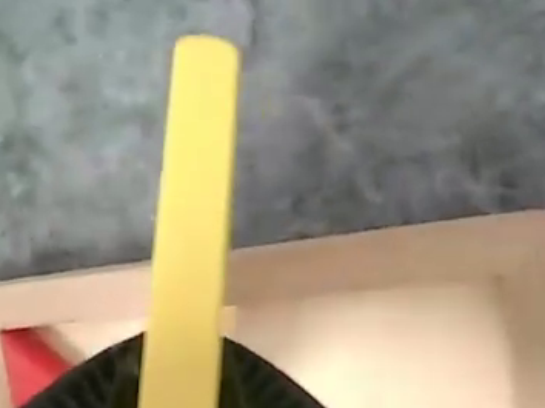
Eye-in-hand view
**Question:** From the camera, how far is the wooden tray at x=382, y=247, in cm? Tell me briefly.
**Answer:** The wooden tray at x=382, y=247 lies at roughly 13.5 cm from the camera.

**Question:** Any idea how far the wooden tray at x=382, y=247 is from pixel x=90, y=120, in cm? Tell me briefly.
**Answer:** A string stretched from the wooden tray at x=382, y=247 to pixel x=90, y=120 would measure 6.7 cm.

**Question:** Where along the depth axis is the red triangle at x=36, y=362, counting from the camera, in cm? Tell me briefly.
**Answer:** The z-distance from the camera to the red triangle at x=36, y=362 is 14.6 cm.

